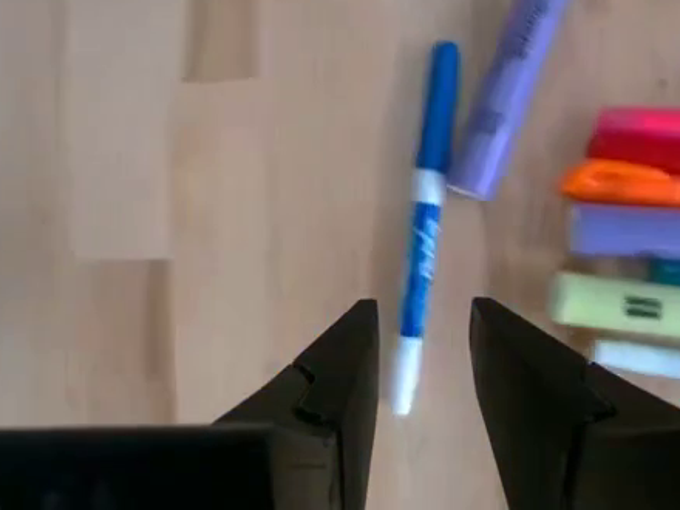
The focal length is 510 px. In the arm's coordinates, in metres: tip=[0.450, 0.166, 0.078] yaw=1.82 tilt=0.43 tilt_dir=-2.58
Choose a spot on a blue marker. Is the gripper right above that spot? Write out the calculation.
Blue marker: pixel (422, 218)
Where the gripper would land: (441, 294)
Error right in the image ≈ -0.006 m
Error up in the image ≈ 0.027 m
Image right, in the arm's axes = (cos(yaw), sin(yaw)) = (cos(1.82), sin(1.82)) = (-0.247, 0.969)
Image up, in the arm's axes = (-sin(yaw), cos(yaw)) = (-0.969, -0.247)
Move = error right · image right + error up · image up = -0.006 · (-0.247, 0.969) + 0.027 · (-0.969, -0.247) = (-0.025, -0.012) m
Goal = tip + move = (0.450, 0.166) + (-0.025, -0.012) = (0.425, 0.154) m
Length of the move = √((-0.025)² + (-0.012)²) = 0.028 m
Lined up (within 0.02 m)? 0.028 ≥ 0.02, so no
